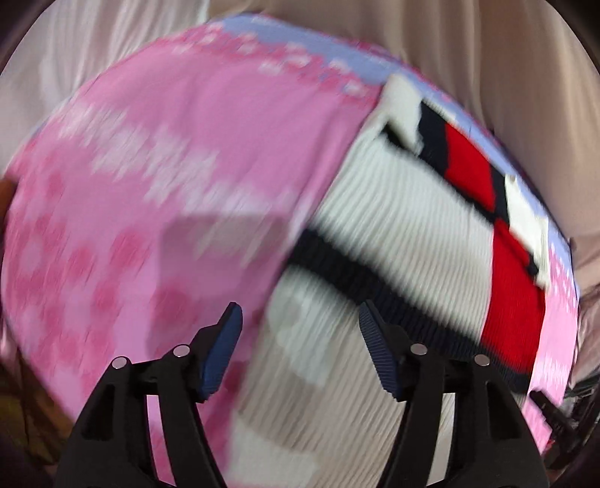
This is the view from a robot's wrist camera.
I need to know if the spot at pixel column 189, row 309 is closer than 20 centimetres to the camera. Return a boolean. True
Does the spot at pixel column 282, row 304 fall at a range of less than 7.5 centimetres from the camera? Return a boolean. False
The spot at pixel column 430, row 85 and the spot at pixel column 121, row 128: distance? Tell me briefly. Straight line: 54.4 centimetres.
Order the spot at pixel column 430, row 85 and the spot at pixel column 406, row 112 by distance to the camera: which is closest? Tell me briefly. The spot at pixel column 406, row 112 is closer to the camera.
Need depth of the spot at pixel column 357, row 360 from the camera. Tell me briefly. The depth is 13.3 centimetres.
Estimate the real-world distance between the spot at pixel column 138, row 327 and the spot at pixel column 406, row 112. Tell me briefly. I'd say 35.4 centimetres.
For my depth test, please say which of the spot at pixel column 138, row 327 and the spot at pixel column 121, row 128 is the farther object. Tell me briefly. Looks like the spot at pixel column 121, row 128.
